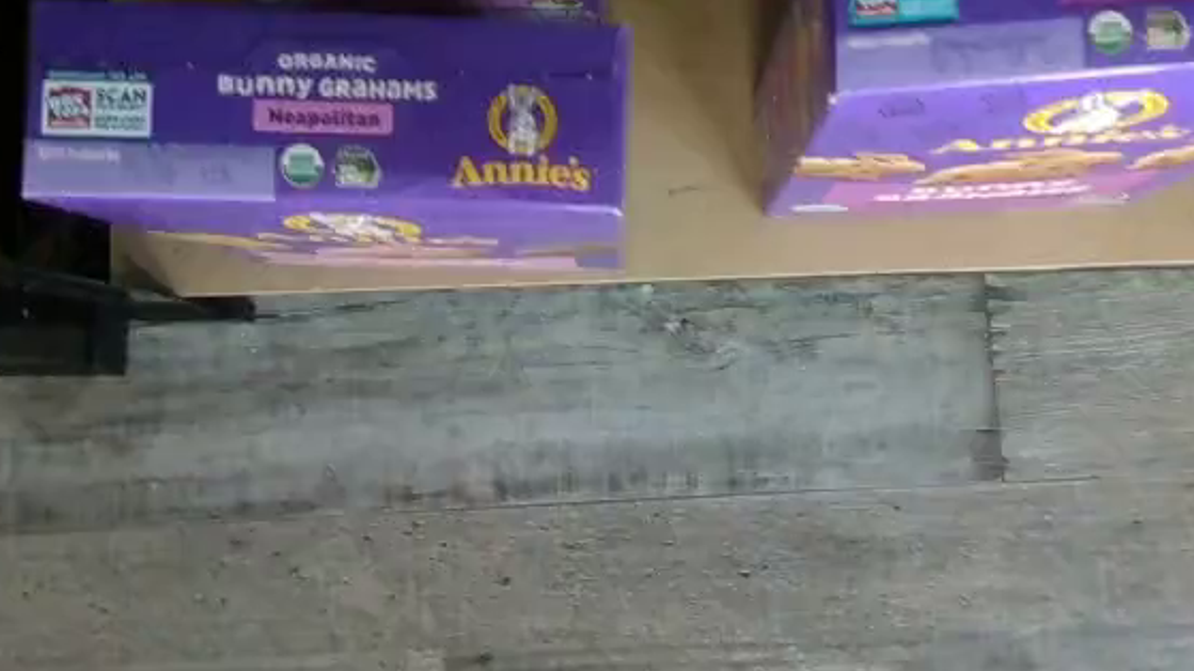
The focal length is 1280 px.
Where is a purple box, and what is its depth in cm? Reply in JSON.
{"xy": [297, 137], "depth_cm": 29.5}
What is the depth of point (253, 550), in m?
0.553
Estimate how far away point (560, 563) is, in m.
0.549
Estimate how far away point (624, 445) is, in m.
0.555
